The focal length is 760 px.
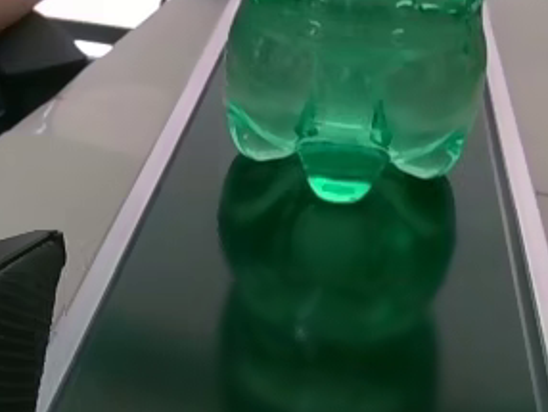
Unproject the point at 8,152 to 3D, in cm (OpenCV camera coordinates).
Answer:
(-11.4, -2.3, 32.0)

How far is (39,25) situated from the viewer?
22.77 inches

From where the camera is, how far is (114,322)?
0.468 ft

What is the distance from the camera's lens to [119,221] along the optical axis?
17.2 centimetres

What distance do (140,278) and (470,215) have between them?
7.9 centimetres

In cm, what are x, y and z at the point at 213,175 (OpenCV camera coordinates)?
(-1.6, -0.8, 19.2)

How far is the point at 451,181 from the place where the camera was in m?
0.193

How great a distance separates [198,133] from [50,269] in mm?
115

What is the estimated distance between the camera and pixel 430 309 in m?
0.152

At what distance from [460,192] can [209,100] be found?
80 mm

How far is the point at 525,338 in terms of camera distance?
0.146 m

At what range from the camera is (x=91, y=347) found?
137mm

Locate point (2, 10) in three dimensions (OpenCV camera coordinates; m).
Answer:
(-0.200, -0.144, 0.545)

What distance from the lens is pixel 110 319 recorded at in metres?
0.144

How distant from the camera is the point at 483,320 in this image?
0.150m
